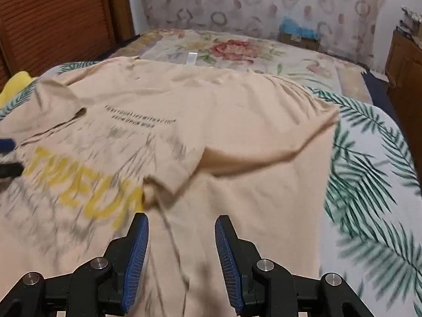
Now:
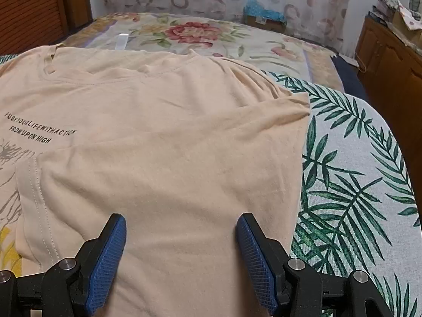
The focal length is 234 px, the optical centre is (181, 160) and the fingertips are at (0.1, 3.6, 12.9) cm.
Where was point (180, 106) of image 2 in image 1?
[248, 109]
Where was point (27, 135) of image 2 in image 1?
[131, 122]
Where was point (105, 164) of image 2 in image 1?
[201, 144]
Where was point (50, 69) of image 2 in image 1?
[135, 76]
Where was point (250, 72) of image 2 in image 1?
[294, 87]
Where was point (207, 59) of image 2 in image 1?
[260, 76]
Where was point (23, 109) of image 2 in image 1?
[121, 103]
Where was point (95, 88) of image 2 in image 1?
[182, 93]
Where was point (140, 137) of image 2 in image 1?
[224, 127]
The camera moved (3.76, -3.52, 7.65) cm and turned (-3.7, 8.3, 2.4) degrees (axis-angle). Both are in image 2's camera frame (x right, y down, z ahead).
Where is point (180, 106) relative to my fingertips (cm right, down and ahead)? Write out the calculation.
In image 1: (248, 109)
Lens distortion: too large to triangulate
Depth by eye ≈ 18.4 cm
Right of the camera = (x − centre x) × depth / focal length = (180 − 181) × 18.4 / 234 = -0.1 cm
Down from the camera = (y − centre y) × depth / focal length = (106 − 160) × 18.4 / 234 = -4.2 cm
Offset = (right, down, depth) − fingertips = (-0.1, -4.2, 18.4) − (0.1, 3.6, 12.9) = (-0.2, -7.8, 5.5) cm
Between the fingers? no
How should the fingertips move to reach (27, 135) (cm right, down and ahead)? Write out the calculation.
In image 1: (131, 122)
Lens distortion: too large to triangulate
Depth by eye ≈ 16.8 cm
Right of the camera ≈ -13.1 cm
Down from the camera ≈ -2.1 cm
Offset = (right, down, depth) − fingertips = (-13.1, -2.1, 16.8) − (0.1, 3.6, 12.9) = (-13.2, -5.7, 3.9) cm
Between the fingers? no
